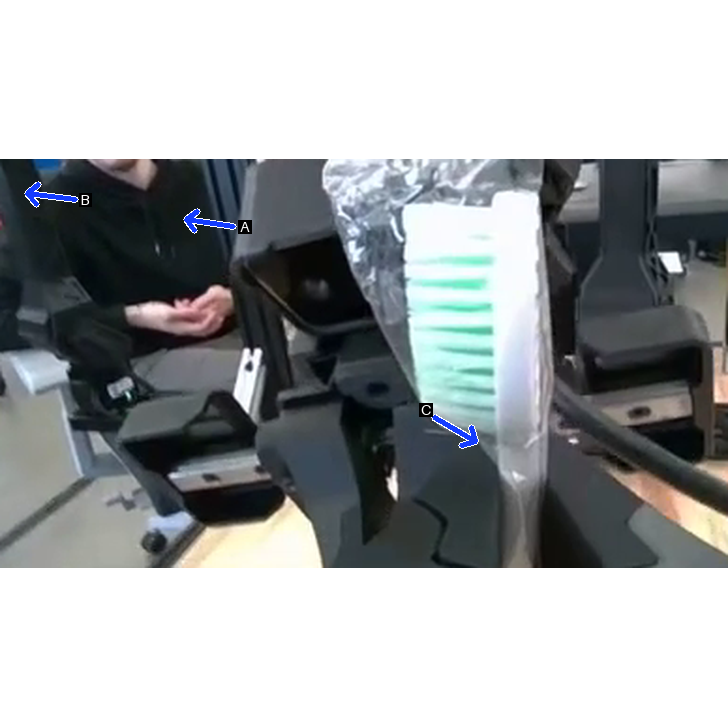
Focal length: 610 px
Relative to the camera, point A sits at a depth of 137 centimeters.
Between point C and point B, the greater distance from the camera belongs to point B.
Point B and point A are 73 centimeters apart.
